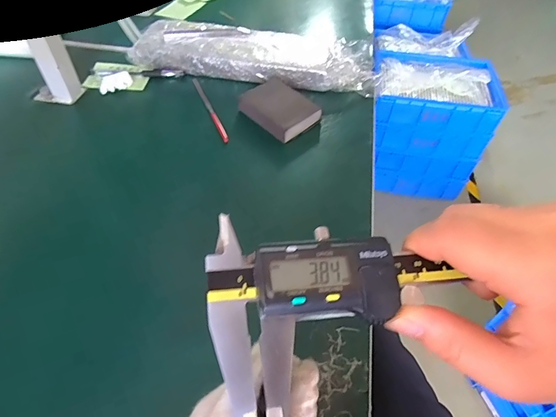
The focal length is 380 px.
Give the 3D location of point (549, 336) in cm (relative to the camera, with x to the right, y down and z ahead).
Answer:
(10.0, 4.7, 14.1)

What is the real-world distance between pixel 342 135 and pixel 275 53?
0.568 feet

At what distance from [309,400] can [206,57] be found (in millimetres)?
524

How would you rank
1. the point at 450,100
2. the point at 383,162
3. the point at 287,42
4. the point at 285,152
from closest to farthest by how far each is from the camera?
the point at 285,152
the point at 287,42
the point at 450,100
the point at 383,162

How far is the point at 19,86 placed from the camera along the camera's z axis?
64.7 centimetres

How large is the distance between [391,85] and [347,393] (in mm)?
1052

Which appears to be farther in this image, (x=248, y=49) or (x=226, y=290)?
(x=248, y=49)

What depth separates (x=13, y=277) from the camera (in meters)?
0.563

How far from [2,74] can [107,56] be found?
182 millimetres

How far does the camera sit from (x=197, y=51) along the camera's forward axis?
57.1cm

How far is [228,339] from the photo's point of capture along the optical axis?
14.8cm

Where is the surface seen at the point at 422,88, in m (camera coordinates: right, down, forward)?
(0.446, -0.369, 1.186)

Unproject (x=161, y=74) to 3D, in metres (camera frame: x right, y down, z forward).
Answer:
(-0.179, -0.205, 0.587)

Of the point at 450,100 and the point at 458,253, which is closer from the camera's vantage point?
the point at 458,253

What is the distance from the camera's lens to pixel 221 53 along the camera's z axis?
56.4cm

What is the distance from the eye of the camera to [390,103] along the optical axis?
1.138 meters

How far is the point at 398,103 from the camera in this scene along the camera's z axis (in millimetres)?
1138

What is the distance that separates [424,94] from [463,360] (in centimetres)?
116.5

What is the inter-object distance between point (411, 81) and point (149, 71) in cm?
88.5

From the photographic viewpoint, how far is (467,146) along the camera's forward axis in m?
1.211

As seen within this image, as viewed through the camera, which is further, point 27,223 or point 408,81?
point 408,81

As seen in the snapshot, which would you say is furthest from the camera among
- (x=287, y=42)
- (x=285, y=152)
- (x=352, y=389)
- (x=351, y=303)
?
(x=287, y=42)

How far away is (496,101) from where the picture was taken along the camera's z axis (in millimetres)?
1154
